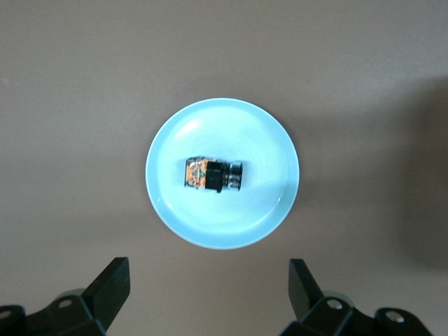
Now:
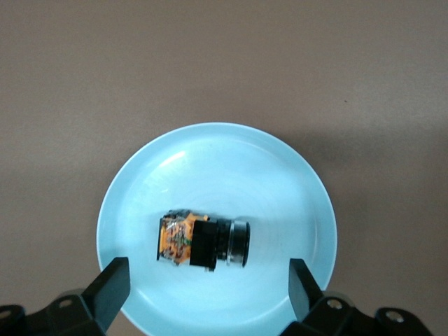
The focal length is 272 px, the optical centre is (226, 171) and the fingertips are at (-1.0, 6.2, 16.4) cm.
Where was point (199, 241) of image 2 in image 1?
[210, 174]
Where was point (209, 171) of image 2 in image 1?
[216, 130]
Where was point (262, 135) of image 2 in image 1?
[250, 106]
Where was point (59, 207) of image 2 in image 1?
[118, 157]
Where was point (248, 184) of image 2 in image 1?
[242, 139]
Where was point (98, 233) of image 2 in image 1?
[146, 172]
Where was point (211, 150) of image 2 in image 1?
[218, 117]
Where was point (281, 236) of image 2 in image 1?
[264, 173]
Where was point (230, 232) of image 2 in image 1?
[230, 168]
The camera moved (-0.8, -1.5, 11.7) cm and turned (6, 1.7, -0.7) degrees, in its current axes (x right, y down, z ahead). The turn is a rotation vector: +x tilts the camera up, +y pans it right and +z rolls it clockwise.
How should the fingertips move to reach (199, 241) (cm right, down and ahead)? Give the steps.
Match in image 1: (210, 174)
Lens distortion: small
Corrected for the turn = (210, 174) rotated by (-6, -1.7, 0.7) degrees = (202, 202)
Shift in y = 202 - 241 = -39 px
Pixels from centre = 202 - 171 = 31 px
Depth = (focal length · move down - pixels from centre · move ahead) / shift = (272 · (-1.5) - 31 · 11.7) / (-39) = (-408 - 362.7) / (-39) = -770.7 / (-39) = 19.8 cm
Right of the camera = (x - centre x) · depth / focal length = (199 - 226) · 19.8 / 272 = -2.0 cm
Down from the camera = (y - centre y) · depth / focal length = (241 - 171) · 19.8 / 272 = 5.1 cm
Offset = (right, down, depth) - fingertips = (-2.0, 5.1, 19.8) - (-1.0, 6.2, 16.4) = (-1.0, -1.1, 3.4) cm
Between the fingers? no
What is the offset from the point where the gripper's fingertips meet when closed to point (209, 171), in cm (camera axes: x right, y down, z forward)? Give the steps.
Match in image 1: (216, 130)
Lens distortion: small
Corrected for the turn = (216, 130) rotated by (-6, -1.7, 0.7) degrees = (208, 159)
Shift in y = 159 - 171 = -12 px
Pixels from centre = 159 - 171 = -12 px
Depth = (focal length · move down - pixels from centre · move ahead) / shift = (272 · (-1.5) - (-12) · 11.7) / (-12) = (-408 - (-140.4)) / (-12) = -267.6 / (-12) = 22.3 cm
Right of the camera = (x - centre x) · depth / focal length = (209 - 226) · 22.3 / 272 = -1.4 cm
Down from the camera = (y - centre y) · depth / focal length = (171 - 171) · 22.3 / 272 = 0.0 cm
Offset = (right, down, depth) - fingertips = (-1.4, 0.0, 22.3) - (-1.0, 6.2, 16.4) = (-0.4, -6.2, 5.9) cm
Between the fingers? no
